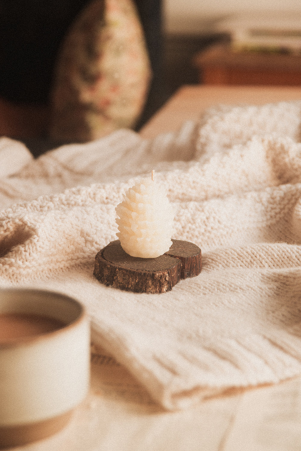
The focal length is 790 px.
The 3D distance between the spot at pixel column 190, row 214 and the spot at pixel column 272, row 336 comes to 230mm.
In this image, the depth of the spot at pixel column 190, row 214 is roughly 881mm.
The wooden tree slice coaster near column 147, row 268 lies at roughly 762mm from the camera.
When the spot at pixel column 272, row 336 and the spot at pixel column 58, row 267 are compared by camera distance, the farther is the spot at pixel column 58, row 267.
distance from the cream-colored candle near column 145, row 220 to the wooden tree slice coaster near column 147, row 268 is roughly 47mm
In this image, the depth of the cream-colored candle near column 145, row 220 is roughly 767mm.
